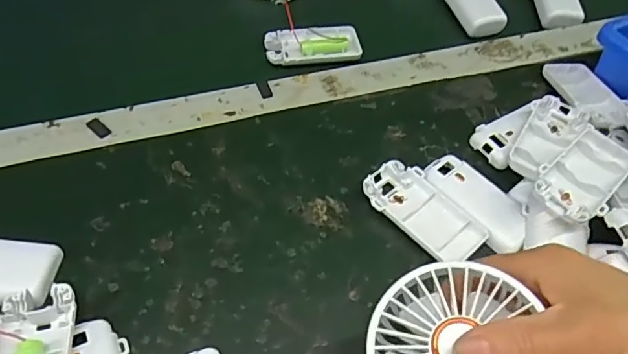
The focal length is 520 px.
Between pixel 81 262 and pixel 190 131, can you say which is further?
pixel 190 131

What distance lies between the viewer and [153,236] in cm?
37.4

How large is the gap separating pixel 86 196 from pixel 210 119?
0.120 metres

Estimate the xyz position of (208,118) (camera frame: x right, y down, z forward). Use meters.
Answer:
(-0.092, -0.051, 0.449)

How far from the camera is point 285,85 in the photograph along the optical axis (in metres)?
0.480

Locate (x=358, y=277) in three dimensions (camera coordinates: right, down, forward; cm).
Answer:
(3.1, 7.1, 36.3)

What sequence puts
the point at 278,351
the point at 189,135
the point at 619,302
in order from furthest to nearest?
1. the point at 189,135
2. the point at 278,351
3. the point at 619,302

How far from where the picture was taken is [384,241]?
382 mm

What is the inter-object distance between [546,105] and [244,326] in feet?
1.054

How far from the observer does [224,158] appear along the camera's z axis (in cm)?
42.2

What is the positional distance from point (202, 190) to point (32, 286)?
132 mm

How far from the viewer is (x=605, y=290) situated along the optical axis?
23.0 centimetres

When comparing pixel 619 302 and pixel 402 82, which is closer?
pixel 619 302

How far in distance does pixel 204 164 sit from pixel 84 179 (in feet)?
0.302

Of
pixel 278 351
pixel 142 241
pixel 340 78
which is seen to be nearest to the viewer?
pixel 278 351

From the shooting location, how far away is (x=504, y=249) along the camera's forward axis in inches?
14.68

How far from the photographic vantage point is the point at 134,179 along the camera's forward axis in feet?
1.325

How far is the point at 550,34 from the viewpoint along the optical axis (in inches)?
21.84

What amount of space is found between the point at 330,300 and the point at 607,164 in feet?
0.785

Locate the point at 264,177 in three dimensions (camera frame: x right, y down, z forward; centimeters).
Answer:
(-4.0, 0.1, 41.2)

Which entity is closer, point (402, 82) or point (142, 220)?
point (142, 220)

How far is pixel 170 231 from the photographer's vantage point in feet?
1.240

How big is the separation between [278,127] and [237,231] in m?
0.110
